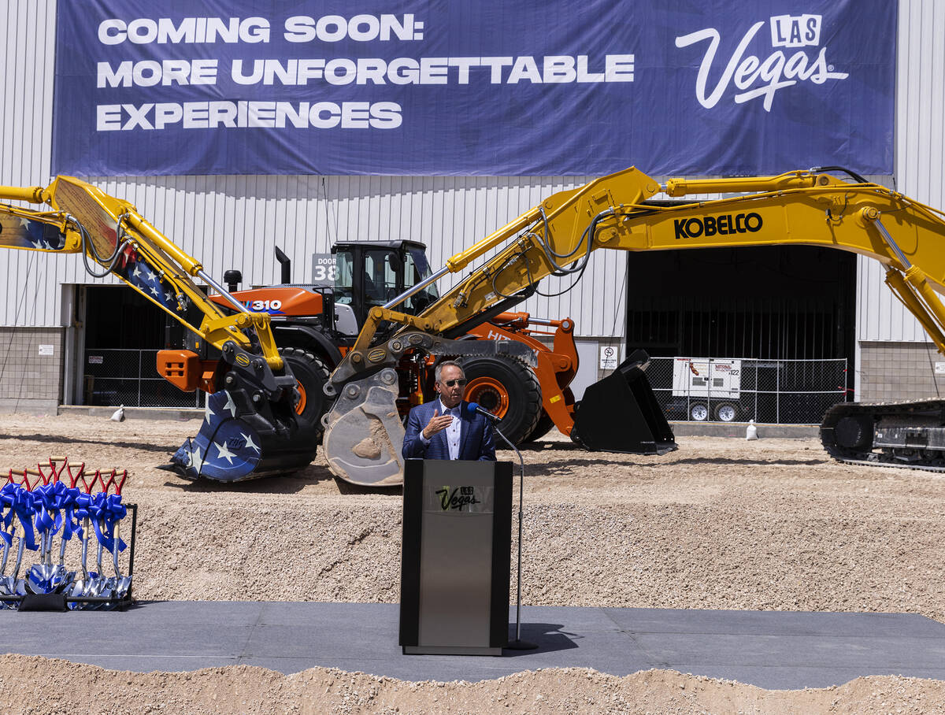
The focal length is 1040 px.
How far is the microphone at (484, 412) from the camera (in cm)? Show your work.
Edges: (468, 403), (500, 421)
Real span across the line of sight ≈ 21.5 cm
Span in the image = √((500 - 468)² + (421 - 403)²) = 37 px
Depth = focal length × real span / span in the image = 1040 × 21.5 / 37 = 604.3 cm
